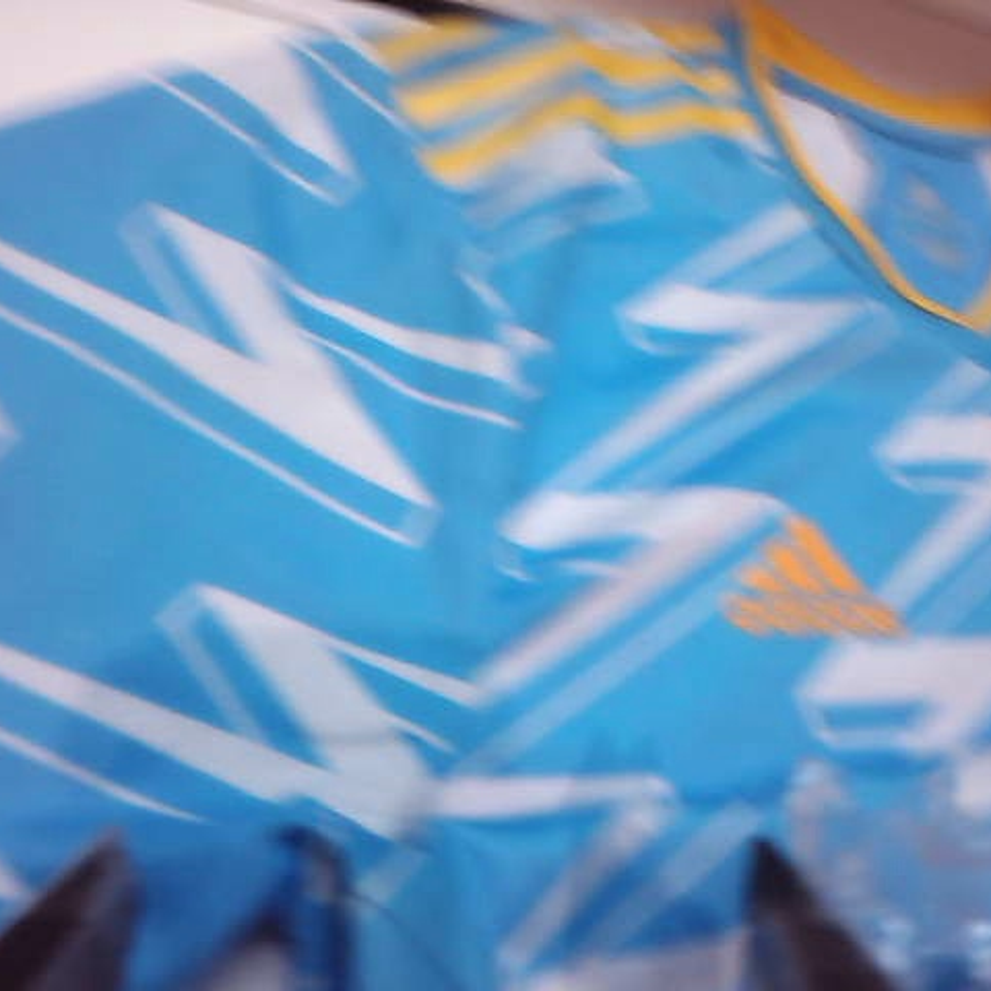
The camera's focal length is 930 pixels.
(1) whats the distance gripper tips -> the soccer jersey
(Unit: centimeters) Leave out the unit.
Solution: 15.9
